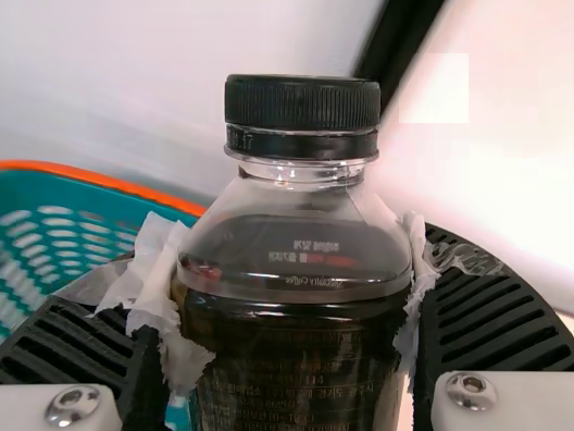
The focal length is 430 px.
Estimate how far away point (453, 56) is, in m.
0.356
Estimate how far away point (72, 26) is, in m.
0.404
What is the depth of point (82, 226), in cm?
42.6
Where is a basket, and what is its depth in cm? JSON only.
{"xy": [58, 222], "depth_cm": 41.3}
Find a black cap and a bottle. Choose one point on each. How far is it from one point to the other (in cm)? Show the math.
Black cap: at (267, 106), depth ≈ 9.3 cm
Bottle: at (291, 283), depth ≈ 8.8 cm
Gap across the image ≈ 3.9 cm
Depth gap = 9.3 - 8.8 = 0.5 cm
Total distance = sqrt(gap across the image^2 + depth gap^2) = sqrt(3.9^2 + 0.5^2) = 3.9 cm
